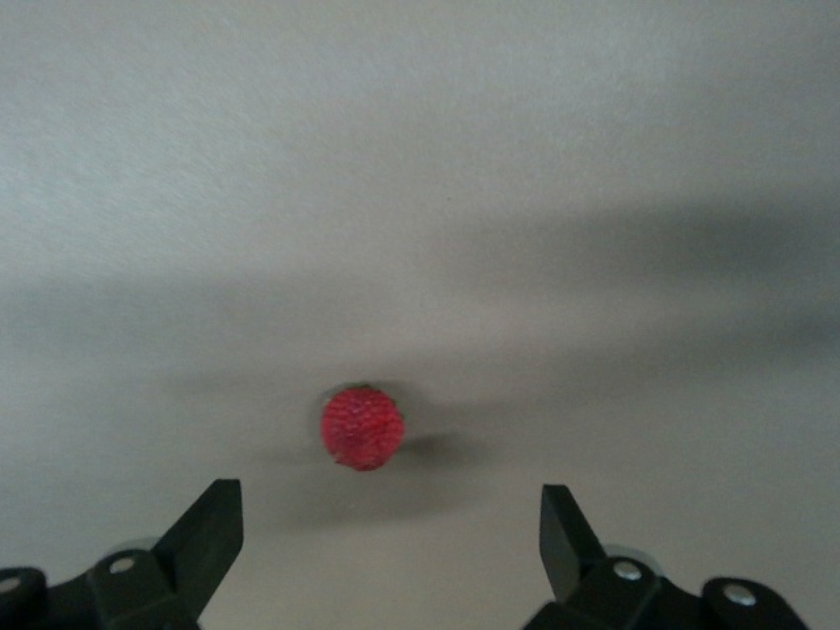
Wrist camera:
* **estimated width of the red strawberry near (362,427):** 0.030 meters
